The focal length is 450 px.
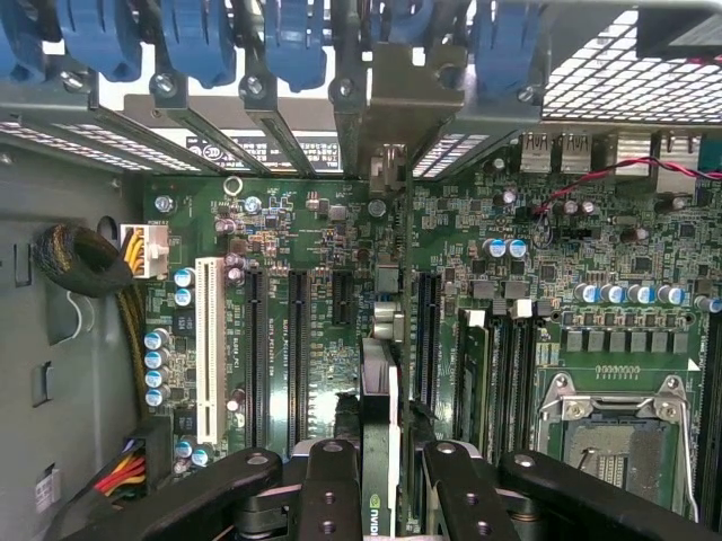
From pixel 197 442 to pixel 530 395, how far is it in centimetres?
16.0

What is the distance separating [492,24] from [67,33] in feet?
0.270

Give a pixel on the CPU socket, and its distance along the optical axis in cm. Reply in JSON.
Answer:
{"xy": [615, 434], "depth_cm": 21.7}

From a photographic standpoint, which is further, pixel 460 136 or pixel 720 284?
pixel 720 284

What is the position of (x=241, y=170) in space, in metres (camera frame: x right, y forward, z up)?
(-0.053, 0.199, 0.047)

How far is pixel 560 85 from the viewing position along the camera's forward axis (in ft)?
0.441

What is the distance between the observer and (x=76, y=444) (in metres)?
0.174

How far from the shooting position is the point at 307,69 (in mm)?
91

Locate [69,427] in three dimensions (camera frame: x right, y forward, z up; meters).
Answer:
(-0.112, 0.169, -0.059)

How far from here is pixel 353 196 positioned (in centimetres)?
20.9

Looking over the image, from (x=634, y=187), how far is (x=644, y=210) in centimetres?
2.5

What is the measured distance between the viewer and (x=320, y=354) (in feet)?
0.703

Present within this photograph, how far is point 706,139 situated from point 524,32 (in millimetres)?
167

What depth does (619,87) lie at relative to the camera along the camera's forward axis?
0.136 meters

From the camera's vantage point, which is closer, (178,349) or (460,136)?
(460,136)

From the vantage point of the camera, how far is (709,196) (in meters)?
0.211

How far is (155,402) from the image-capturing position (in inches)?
8.17

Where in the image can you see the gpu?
(379, 395)

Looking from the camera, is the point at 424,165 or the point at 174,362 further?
the point at 174,362
